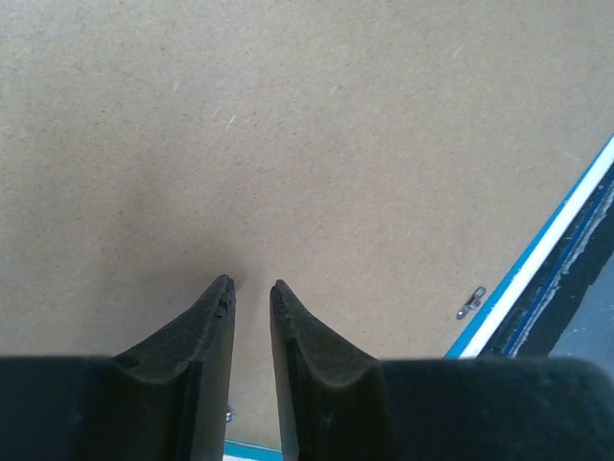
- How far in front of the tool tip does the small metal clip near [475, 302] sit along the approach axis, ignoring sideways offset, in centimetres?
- 4.1 cm
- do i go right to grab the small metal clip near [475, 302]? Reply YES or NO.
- YES
